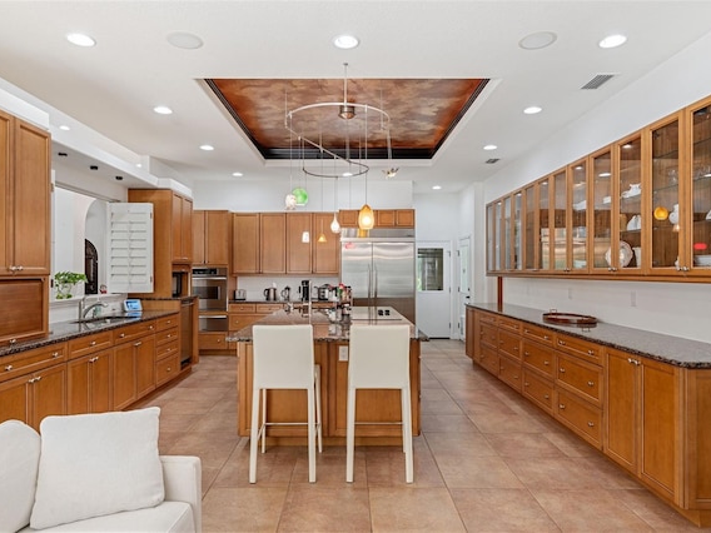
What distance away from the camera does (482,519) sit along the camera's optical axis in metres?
2.70

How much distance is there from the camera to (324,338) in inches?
141

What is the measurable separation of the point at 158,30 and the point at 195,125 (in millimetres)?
2094

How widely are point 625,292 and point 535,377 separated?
1.15 meters

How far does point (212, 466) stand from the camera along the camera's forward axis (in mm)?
3403

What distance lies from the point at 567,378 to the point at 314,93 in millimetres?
3592

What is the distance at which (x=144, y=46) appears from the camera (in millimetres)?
3289

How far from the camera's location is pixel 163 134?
17.8ft

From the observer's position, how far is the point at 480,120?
4.94 meters

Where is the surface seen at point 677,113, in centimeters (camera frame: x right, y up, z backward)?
(212, 101, -314)

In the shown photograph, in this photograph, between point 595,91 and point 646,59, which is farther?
point 595,91

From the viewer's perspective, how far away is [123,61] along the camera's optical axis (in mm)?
3528

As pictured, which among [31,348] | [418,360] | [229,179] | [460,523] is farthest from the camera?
[229,179]

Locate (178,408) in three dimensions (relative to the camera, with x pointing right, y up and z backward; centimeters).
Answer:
(-183, -147, -486)

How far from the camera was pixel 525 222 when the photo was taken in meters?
5.74

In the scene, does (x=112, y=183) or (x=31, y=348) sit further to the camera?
(x=112, y=183)

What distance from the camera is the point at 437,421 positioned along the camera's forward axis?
448 centimetres

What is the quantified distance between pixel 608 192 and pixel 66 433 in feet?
13.5

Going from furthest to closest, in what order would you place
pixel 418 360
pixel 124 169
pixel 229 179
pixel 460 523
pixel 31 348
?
1. pixel 229 179
2. pixel 124 169
3. pixel 418 360
4. pixel 31 348
5. pixel 460 523

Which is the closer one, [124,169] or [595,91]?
[595,91]

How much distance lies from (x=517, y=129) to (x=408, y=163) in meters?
2.19

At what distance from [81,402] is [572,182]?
4.80m

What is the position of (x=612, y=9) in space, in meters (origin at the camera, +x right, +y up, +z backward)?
(1.53, 1.53, -2.84)
